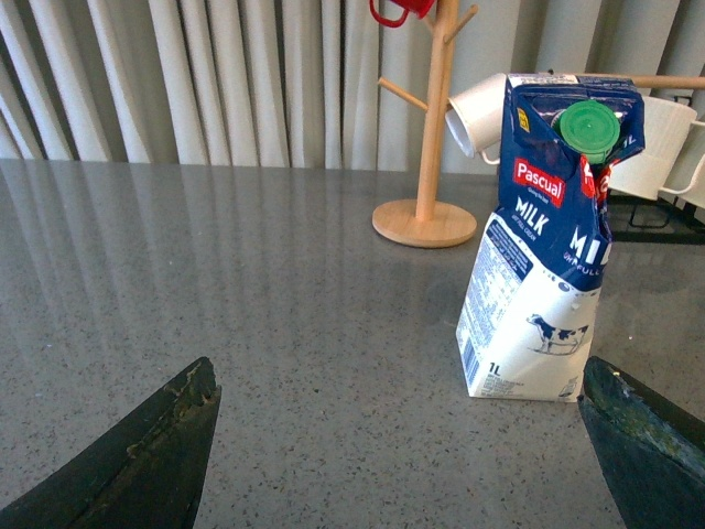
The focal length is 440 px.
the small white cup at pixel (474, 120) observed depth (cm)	45.2
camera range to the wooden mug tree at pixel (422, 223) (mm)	526
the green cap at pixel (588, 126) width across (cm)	2.9
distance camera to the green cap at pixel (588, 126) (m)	0.219
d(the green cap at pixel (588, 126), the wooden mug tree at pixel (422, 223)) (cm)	30.9
